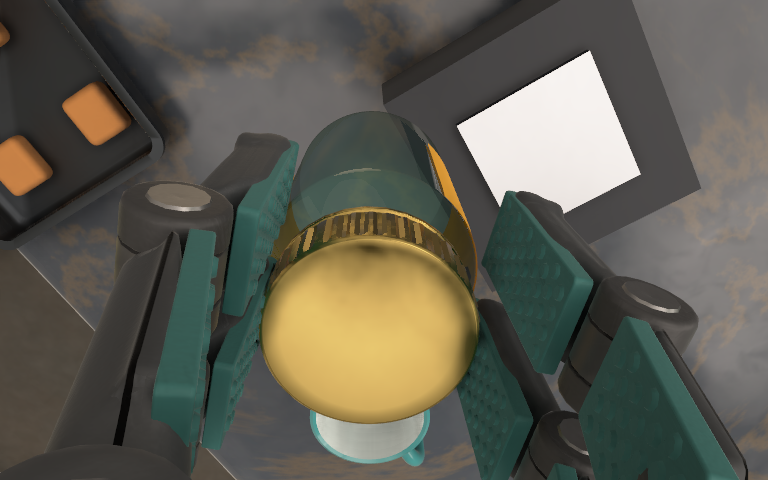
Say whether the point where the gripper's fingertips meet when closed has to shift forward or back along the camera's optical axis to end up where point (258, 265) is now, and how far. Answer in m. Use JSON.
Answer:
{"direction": "back", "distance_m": 0.031}

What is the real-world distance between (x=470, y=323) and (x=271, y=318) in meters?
0.04

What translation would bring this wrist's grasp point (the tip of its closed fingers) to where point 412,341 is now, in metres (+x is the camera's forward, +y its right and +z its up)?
(0.003, 0.007, -0.011)

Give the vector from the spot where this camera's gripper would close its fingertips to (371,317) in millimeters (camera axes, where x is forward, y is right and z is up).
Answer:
(1, -2, -6)

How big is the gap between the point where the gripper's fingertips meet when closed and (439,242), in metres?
0.02

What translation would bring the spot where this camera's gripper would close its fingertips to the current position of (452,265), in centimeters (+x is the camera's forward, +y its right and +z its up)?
(-0.3, 1.6, 0.6)

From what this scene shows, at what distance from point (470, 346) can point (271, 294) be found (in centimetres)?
4.7

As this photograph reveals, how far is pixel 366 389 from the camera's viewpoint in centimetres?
13.7

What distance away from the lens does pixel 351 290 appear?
0.13 metres

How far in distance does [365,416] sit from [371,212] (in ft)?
0.16

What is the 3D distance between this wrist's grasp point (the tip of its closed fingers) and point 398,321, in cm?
0.8

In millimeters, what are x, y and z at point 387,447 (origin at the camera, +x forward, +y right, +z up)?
(405, 2, -146)

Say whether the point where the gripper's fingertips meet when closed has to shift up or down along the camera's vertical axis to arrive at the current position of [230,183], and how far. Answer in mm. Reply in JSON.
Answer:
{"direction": "up", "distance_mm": 21}

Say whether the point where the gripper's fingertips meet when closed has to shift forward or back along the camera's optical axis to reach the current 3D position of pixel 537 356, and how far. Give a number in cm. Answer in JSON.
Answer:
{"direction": "back", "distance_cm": 2.5}

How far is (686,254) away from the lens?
443mm

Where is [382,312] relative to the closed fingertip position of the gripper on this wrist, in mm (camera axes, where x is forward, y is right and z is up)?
(0, 0, -4)

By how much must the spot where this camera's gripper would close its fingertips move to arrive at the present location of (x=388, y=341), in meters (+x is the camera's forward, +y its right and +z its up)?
(0.003, 0.002, -0.011)

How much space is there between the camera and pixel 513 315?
0.390ft

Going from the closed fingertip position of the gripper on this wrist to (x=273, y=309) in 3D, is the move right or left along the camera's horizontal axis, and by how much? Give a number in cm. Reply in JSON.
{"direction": "left", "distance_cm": 2.4}

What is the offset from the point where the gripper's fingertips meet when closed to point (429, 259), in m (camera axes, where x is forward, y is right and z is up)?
(-0.005, 0.010, 0.008)
